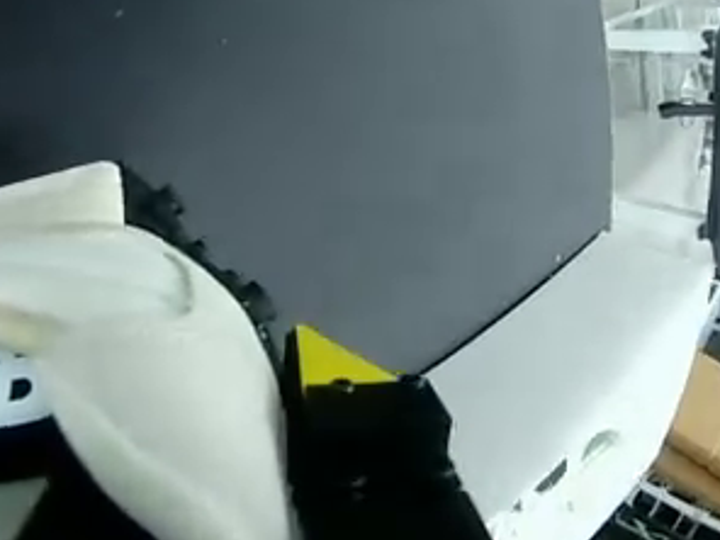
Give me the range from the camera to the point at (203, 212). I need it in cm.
Approximately 26.0 centimetres
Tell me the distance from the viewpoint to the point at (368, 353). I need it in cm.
Approximately 36.7 centimetres
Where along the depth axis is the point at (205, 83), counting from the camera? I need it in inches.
Approximately 9.3 inches
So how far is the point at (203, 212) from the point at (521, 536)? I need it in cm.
Approximately 48.8 centimetres
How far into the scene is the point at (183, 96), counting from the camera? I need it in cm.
Approximately 23.2 centimetres
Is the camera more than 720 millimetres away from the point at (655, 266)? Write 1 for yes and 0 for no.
0
